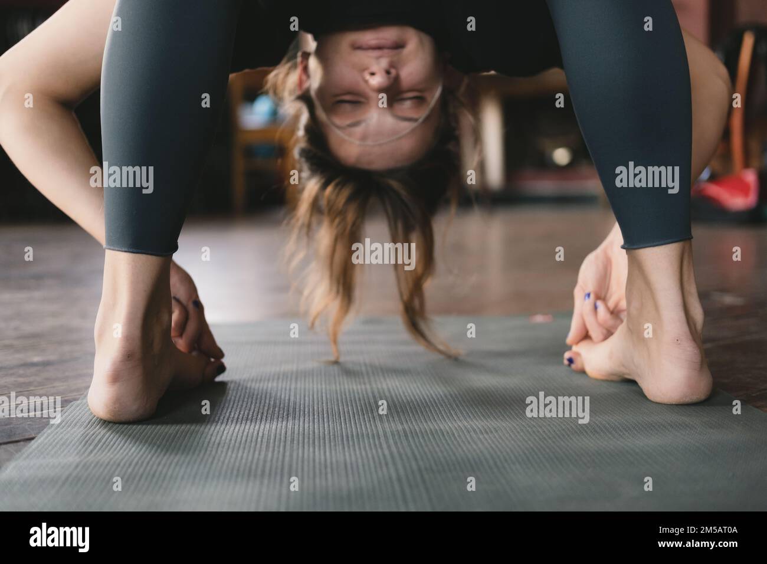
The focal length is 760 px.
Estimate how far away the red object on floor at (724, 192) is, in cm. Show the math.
Edges: (696, 193), (758, 174)
Physical size ~ 29.8 cm
Apparent size = sqrt((758 - 696)**2 + (193 - 174)**2) = 65 px
Depth = focal length * physical size / apparent size = 760 * 29.8 / 65 = 348.4 cm
